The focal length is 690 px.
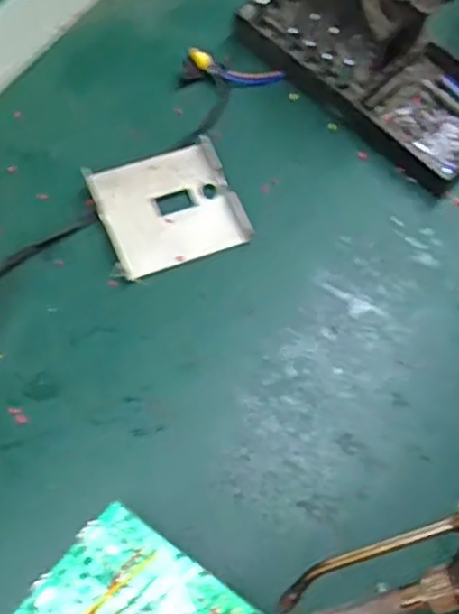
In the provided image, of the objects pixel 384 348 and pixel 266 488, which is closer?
pixel 266 488

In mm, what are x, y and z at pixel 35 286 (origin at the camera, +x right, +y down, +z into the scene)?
(-98, -10, 353)

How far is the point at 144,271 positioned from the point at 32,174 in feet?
0.29

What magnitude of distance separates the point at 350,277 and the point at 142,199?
11.8 cm

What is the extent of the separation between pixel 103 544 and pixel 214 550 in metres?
0.07

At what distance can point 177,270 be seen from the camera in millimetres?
360

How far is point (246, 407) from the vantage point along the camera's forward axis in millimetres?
331

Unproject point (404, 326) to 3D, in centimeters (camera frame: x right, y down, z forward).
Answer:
(9.0, 1.0, 35.2)

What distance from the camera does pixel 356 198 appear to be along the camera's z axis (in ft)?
1.28

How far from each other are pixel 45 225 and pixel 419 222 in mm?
204

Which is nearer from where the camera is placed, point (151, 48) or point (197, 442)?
point (197, 442)

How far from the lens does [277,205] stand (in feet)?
1.25

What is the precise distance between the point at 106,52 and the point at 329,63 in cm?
13.2

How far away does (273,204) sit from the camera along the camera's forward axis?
0.38 m

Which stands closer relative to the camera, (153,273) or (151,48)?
(153,273)

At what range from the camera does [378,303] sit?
1.181ft

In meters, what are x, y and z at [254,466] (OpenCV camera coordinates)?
(0.012, 0.074, 0.318)

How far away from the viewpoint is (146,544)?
0.846 ft

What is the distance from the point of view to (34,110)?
1.314 ft

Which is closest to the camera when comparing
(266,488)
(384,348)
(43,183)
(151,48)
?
(266,488)

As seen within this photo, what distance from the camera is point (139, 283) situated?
0.35 meters

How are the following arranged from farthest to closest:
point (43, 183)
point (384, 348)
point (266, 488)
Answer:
point (43, 183) → point (384, 348) → point (266, 488)

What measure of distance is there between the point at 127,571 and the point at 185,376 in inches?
4.14
